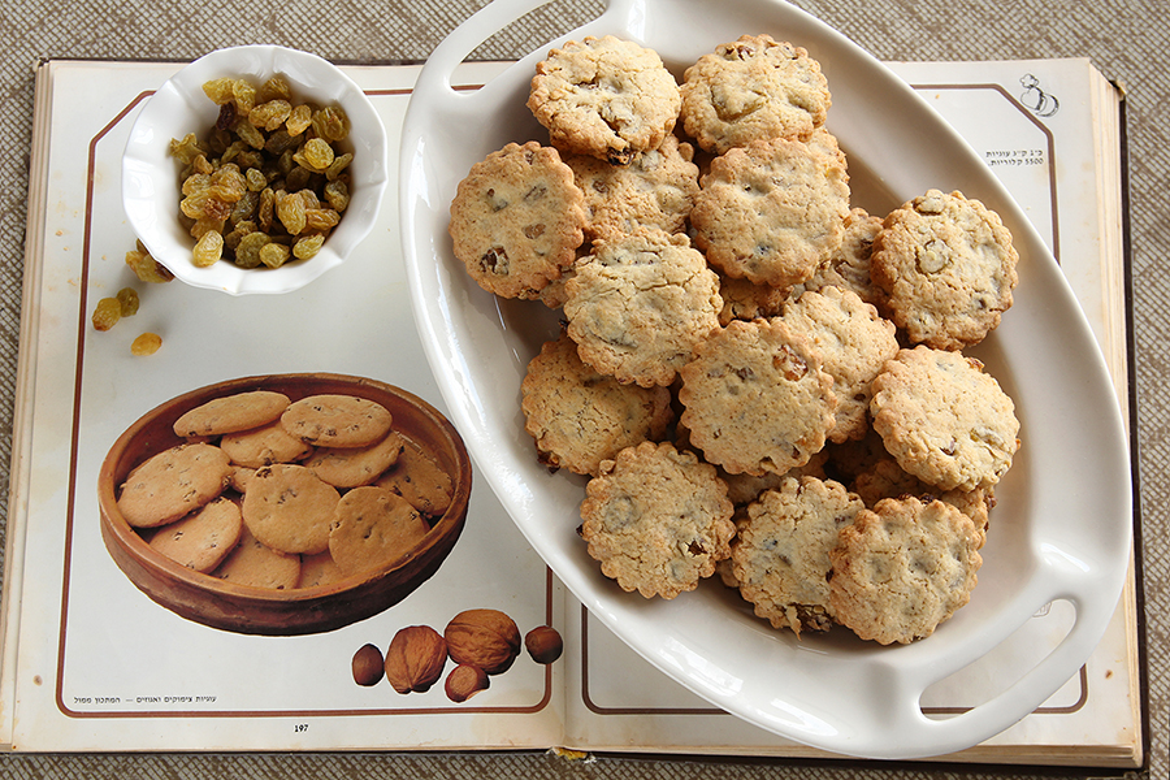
**Question:** What gripper opening do I need for the golden brown cookie at (657, 520)?
**Answer:** roughly 2.1 inches

**Question:** How wide is the white ceramic dish at (200, 116) from the gripper's point of view?
**Answer:** roughly 4.1 inches

**Question:** distance from camera to the baked cookie at (944, 269)?
**Answer:** roughly 14.2 inches

**Question:** What's the grasp width for the pile of raisins at (263, 176)?
**Answer:** roughly 2.8 inches

**Question:** How far do you reckon the cookie with nut pieces at (757, 398) is from the white ceramic dish at (200, 116)?
**Answer:** roughly 9.6 inches

**Question:** Give me the range from the camera to the cookie with nut pieces at (757, 398).
**Answer:** roughly 13.5 inches

**Question:** Estimate the cookie with nut pieces at (757, 398)'s real width, not how big it looks in the image.
**Answer:** roughly 2.2 inches

